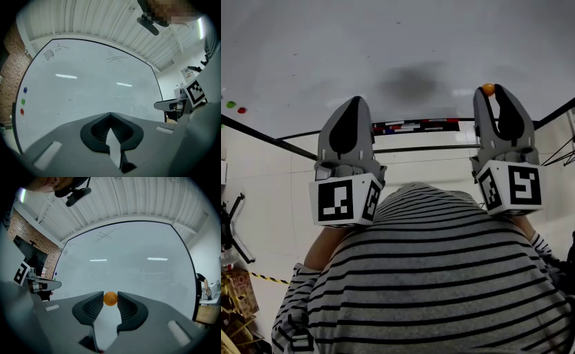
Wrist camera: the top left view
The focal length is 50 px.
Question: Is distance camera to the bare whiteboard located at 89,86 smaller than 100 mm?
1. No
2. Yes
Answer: 1

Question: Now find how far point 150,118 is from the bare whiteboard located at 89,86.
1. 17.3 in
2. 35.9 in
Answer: 1

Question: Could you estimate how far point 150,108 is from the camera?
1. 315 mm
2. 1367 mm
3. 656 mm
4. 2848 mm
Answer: 1

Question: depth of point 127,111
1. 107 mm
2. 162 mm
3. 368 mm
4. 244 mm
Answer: 4

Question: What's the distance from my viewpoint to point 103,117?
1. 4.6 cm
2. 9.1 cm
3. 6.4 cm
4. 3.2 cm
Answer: 2

